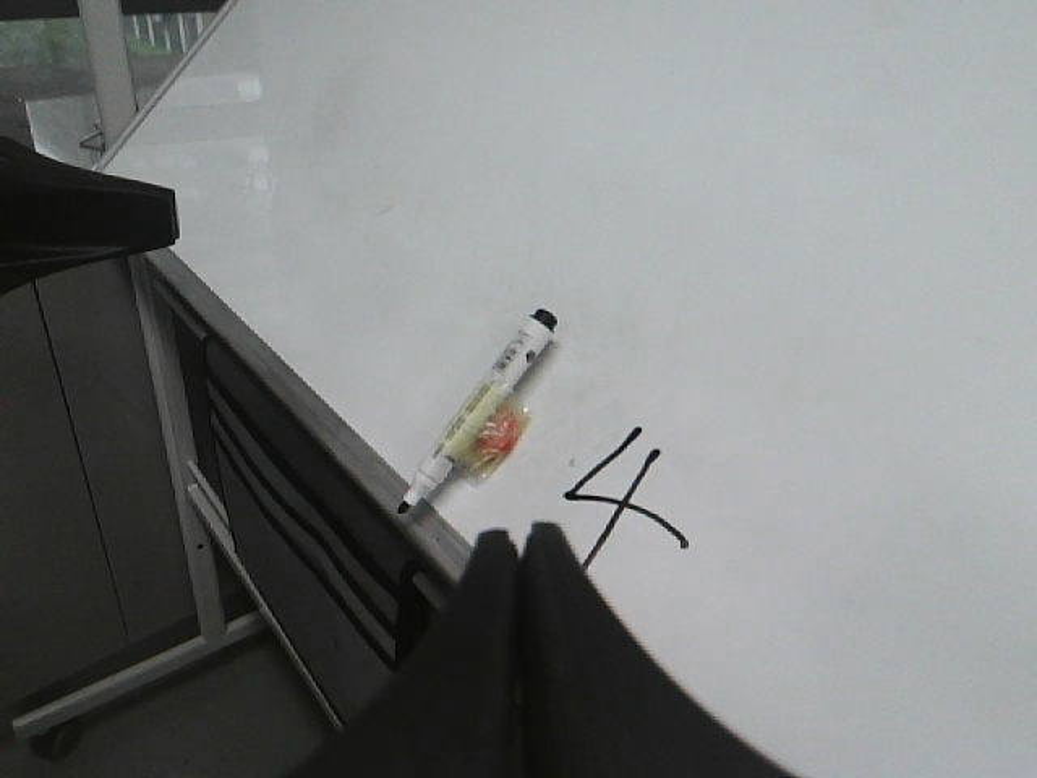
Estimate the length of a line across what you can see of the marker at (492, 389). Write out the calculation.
Real size ≈ 12.9 cm
Opposite edges: (401, 512), (550, 314)
Size in the image = √((550 - 401)² + (512 - 314)²) = 248 px
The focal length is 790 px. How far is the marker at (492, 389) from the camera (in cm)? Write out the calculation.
Depth = focal length × real size / size in the image = 790 × 12.9 / 248 = 41.1 cm
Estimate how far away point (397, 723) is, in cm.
6.8
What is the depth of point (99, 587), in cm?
116.7
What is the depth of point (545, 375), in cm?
42.8
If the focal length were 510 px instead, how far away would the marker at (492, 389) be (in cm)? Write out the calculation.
Depth = focal length × real size / size in the image = 510 × 12.9 / 248 = 26.5 cm
